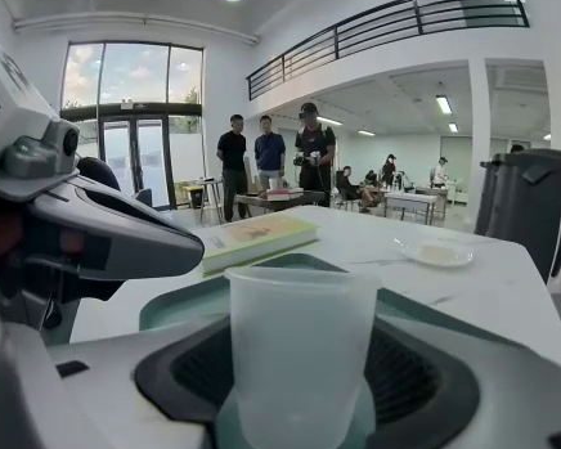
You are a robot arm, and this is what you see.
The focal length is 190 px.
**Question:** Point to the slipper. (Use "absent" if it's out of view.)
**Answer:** absent

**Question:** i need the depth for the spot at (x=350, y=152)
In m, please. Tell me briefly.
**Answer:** It's roughly 5.9 m from the lens.

